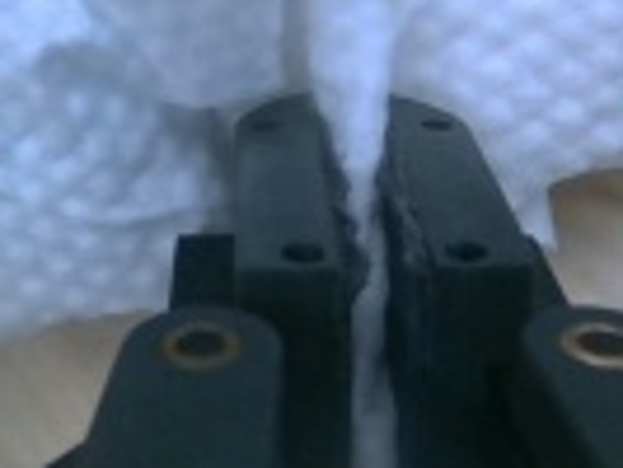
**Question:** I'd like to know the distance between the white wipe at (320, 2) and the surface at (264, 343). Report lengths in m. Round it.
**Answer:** 0.03 m

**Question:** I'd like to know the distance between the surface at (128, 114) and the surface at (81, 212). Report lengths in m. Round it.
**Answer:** 0.01 m

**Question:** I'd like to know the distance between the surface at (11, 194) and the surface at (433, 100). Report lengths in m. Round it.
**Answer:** 0.04 m

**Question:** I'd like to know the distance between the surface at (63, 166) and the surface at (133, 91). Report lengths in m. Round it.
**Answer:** 0.01 m

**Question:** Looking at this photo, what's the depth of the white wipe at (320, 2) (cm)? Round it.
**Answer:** About 9 cm from the camera.

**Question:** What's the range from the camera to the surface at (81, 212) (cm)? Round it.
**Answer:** It's 9 cm away.

